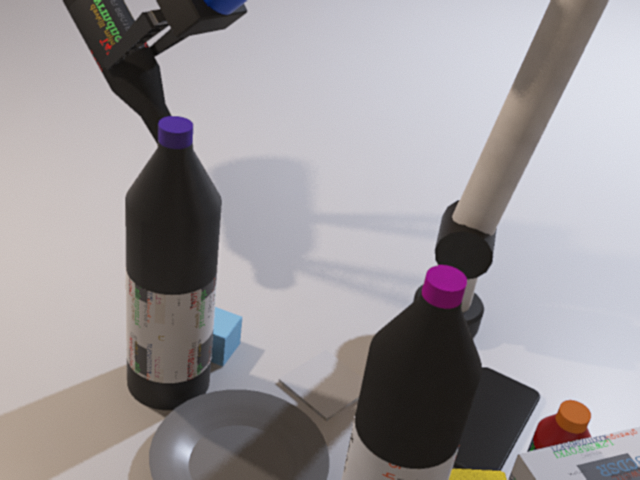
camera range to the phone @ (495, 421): 37.1 in
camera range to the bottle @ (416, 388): 25.2 in
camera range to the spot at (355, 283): 44.0 in
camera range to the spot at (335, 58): 65.7 in
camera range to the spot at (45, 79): 57.5 in
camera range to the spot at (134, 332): 33.9 in
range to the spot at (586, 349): 42.1 in
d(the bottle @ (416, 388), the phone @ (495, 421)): 13.1 in
